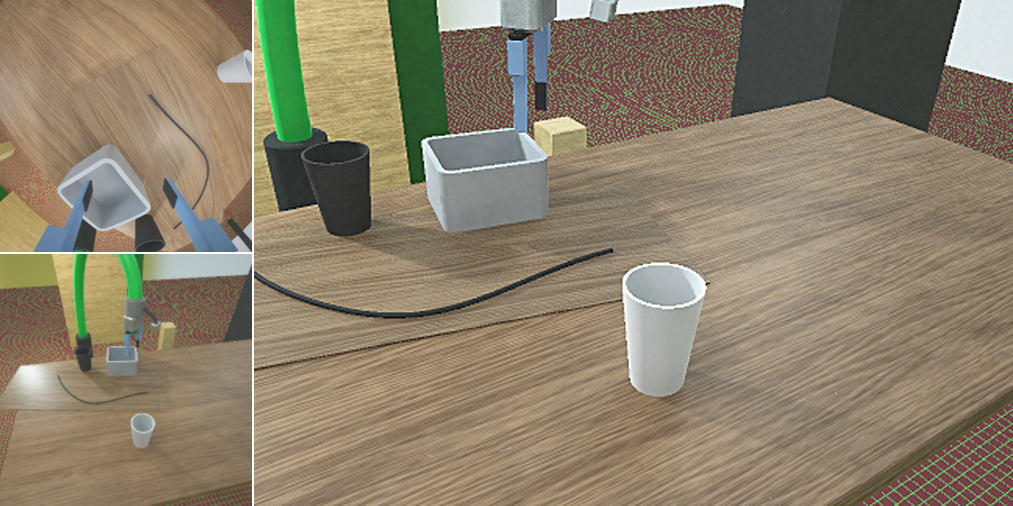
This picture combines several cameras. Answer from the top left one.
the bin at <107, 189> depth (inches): 11
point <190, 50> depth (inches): 10
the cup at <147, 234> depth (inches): 8
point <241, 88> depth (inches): 11
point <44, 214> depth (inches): 45
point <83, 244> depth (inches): 12
